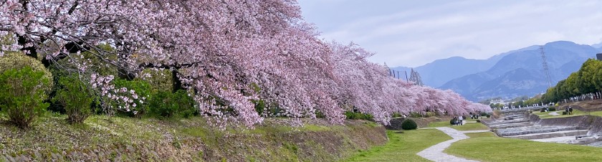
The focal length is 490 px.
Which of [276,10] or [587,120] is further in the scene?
[587,120]

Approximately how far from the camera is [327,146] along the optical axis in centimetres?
2372

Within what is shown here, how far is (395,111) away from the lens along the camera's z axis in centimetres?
5369

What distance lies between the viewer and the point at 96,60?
752 inches

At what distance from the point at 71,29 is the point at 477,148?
77.6ft

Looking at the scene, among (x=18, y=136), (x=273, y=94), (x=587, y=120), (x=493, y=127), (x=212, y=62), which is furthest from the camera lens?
(x=493, y=127)

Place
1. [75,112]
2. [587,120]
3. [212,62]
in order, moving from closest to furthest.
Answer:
[75,112] < [212,62] < [587,120]

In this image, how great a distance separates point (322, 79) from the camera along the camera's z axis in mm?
23875

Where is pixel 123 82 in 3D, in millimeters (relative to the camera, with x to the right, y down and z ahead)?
(-5370, 33, 14836)

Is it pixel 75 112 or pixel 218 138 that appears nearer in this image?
pixel 75 112

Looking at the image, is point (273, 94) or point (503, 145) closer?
point (273, 94)

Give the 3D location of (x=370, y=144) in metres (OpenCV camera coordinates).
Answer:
(4.82, 4.38, 33.81)

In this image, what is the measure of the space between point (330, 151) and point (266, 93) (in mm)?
6429

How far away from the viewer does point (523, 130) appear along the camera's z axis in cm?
5444

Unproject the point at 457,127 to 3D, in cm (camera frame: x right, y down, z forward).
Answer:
(1851, 547, 5794)

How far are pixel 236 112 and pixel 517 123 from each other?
223ft

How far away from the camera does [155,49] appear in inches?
496

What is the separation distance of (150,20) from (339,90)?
2084 centimetres

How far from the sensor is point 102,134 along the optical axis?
11312 mm

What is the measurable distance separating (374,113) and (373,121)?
11769 mm

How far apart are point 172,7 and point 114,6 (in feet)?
15.4

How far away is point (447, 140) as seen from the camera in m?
38.9

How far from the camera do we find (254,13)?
74.1 ft
